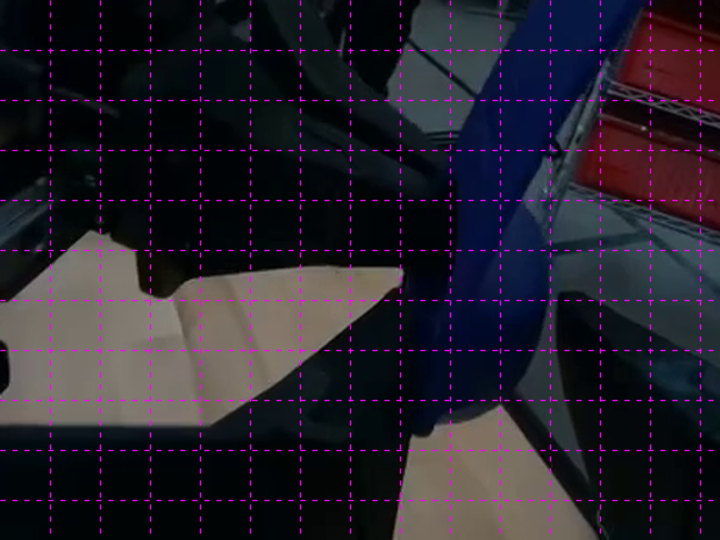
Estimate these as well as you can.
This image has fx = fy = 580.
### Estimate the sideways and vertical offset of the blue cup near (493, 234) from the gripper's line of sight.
About 0.1 cm to the left and 1.7 cm up.

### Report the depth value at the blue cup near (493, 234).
It's about 10.5 cm away.

